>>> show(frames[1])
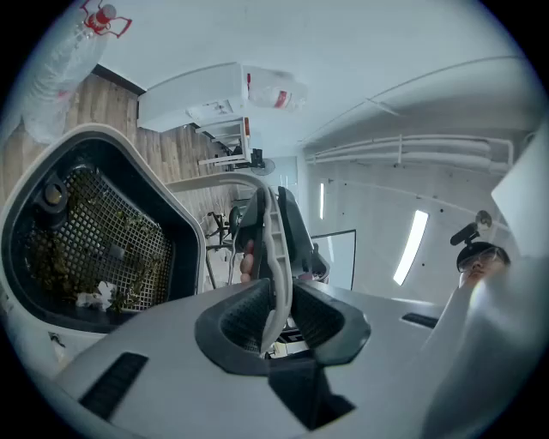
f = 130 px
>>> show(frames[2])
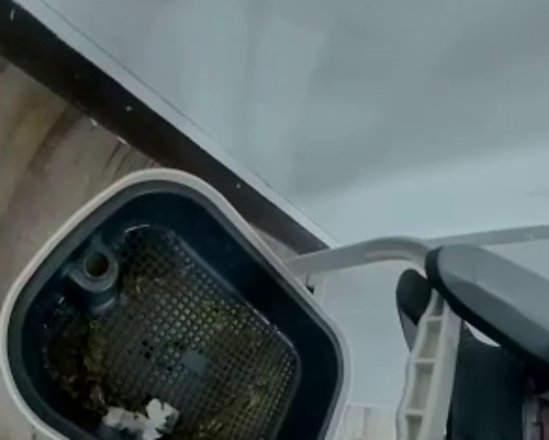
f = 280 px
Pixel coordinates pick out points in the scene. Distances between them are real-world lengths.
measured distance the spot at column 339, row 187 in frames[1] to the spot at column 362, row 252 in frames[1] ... 2.33 metres.
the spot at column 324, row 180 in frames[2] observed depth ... 0.41 metres.
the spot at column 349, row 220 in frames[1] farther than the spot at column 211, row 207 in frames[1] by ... 1.97 metres.
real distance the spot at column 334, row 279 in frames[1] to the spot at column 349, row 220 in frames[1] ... 3.54 metres.
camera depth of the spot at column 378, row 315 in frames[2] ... 0.44 metres.
